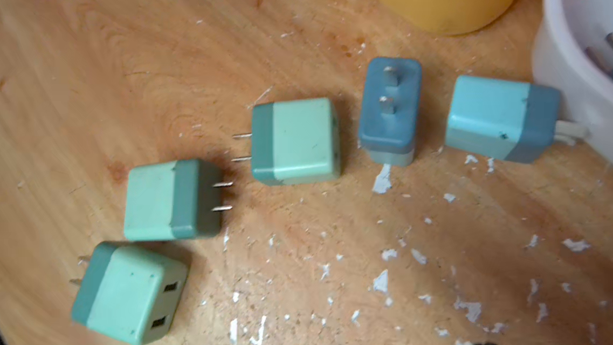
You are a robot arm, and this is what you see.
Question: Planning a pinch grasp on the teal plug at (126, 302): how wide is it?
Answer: 50 mm

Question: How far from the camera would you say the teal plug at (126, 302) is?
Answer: 189 mm

